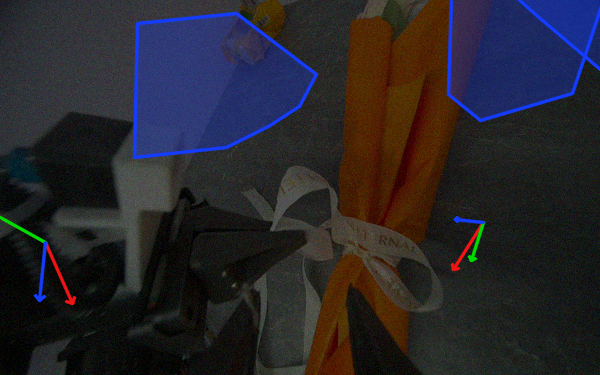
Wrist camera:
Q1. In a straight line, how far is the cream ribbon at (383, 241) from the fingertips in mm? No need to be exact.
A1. 138 mm

